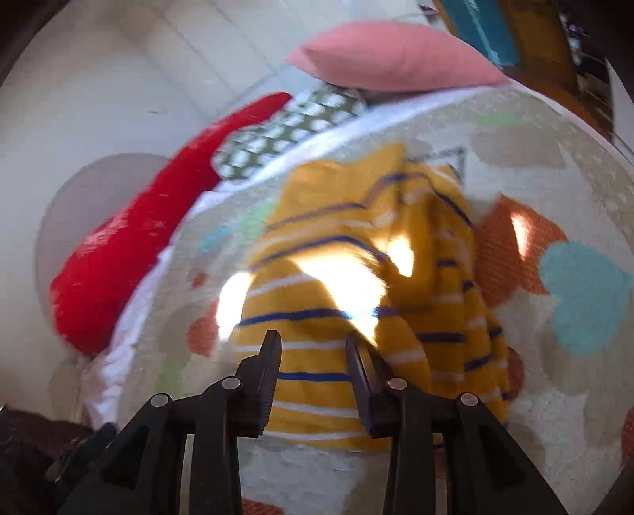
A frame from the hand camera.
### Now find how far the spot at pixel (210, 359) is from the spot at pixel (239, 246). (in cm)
18.8

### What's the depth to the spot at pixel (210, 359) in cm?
26.5

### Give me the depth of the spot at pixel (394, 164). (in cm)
16.1

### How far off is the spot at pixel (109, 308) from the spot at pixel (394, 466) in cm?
83.9

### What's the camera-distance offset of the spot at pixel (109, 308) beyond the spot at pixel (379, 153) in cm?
38.4

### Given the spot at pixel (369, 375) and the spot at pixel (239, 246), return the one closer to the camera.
spot at pixel (369, 375)

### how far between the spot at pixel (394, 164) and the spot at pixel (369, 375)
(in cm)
14.7

